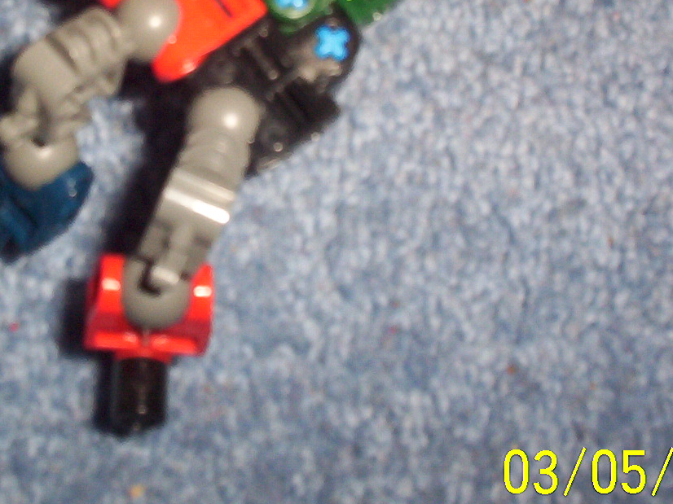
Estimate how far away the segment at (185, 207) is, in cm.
18.6
